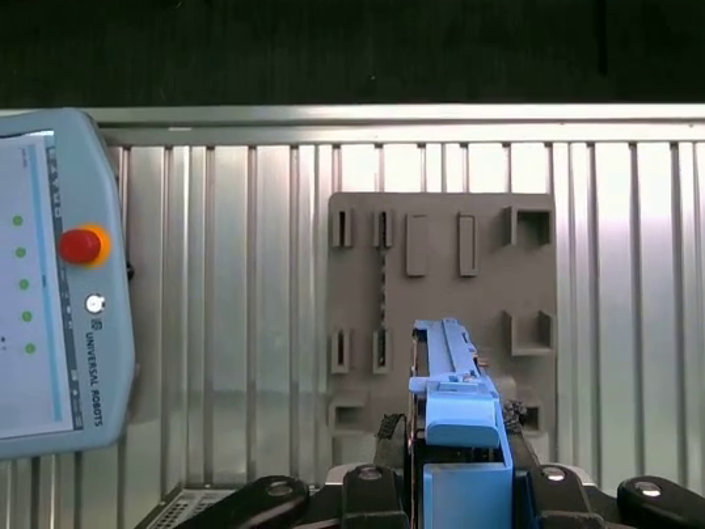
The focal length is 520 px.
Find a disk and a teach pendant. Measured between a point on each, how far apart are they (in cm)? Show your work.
Disk: pixel (452, 403), depth: about 13.1 cm
Teach pendant: pixel (53, 295), depth: about 44.2 cm
Gap across the image: about 32.5 cm
Depth gap = 44.2 - 13.1 = 31.1 cm
Straight-line distance = sqrt(gap across the image^2 + depth gap^2) = sqrt(32.5^2 + 31.1^2) = 45.0 cm
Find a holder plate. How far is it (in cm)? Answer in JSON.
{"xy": [439, 280], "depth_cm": 46.9}
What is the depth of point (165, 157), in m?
0.485
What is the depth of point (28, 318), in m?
0.444
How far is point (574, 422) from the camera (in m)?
0.475
